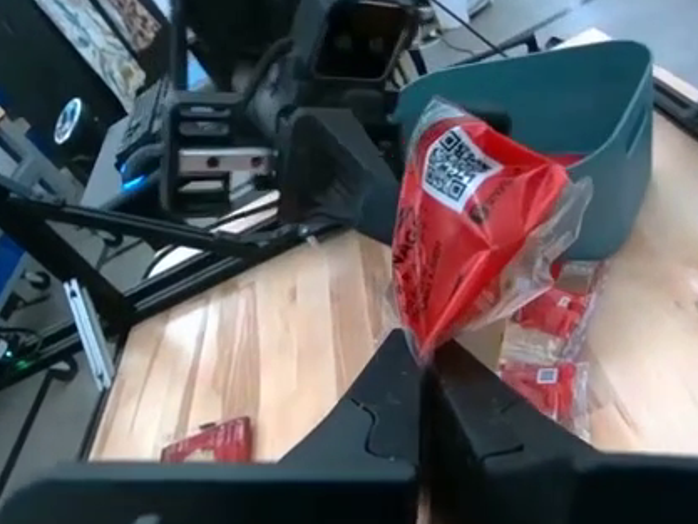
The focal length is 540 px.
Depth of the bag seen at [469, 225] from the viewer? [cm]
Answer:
About 9 cm.
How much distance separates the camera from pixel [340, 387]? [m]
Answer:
About 0.51 m.
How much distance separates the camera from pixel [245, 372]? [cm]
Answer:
About 60 cm.
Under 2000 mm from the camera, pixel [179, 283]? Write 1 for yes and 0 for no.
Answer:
1
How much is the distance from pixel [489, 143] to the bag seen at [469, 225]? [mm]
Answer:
About 17 mm.
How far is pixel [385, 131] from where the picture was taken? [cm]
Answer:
About 29 cm.
